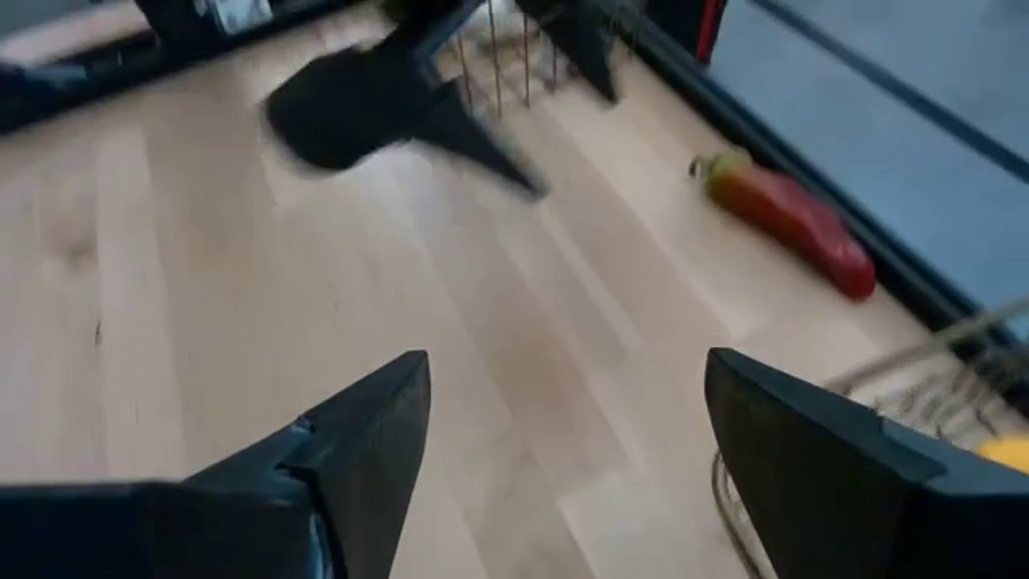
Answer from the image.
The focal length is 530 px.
Operator: Can u tell how long the red pepper is
I need it in mm. No need to be exact.
Robot: 126
Operator: How far off is the red pepper from whoever took this picture? I need it in mm. No need to be exact.
Robot: 339
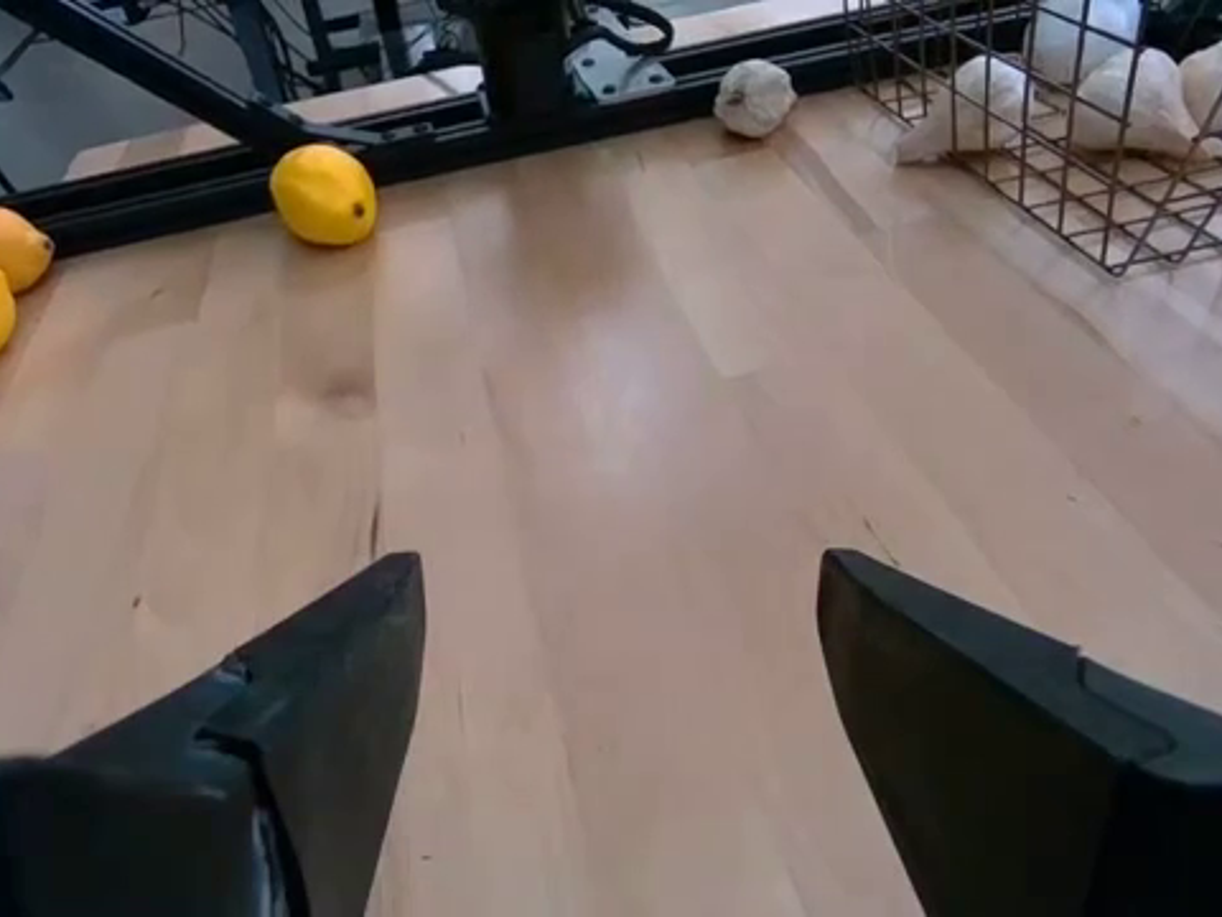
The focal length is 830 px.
Operator: How far off is the yellow fruit at pixel column 324, row 194 from whoever took this picture? I need it in mm. No need to be exact.
Robot: 438
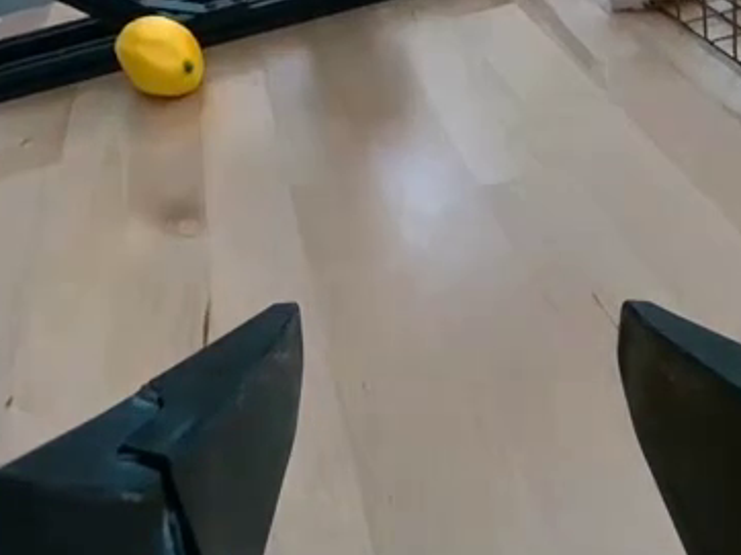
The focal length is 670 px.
Operator: How far off is the yellow lemon at pixel column 160, row 58 from whoever took this picture? I need it in mm. No need to be exact.
Robot: 443
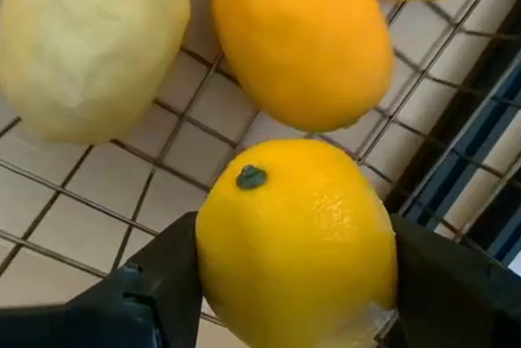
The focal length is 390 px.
Operator: How far off is the yellow fruit at pixel column 294, row 231 from whoever took this picture? I need it in mm. No need to be exact.
Robot: 81
